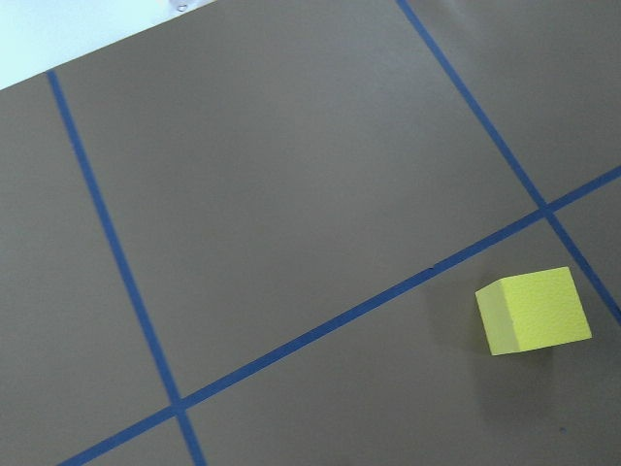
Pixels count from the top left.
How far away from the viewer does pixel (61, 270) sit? 44.3 cm.
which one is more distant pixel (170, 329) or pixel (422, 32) Pixel (422, 32).
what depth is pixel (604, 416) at 40.5 cm.
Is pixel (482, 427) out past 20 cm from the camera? Yes.
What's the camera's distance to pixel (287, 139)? 48.3 cm.
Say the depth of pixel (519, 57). 51.0 cm.
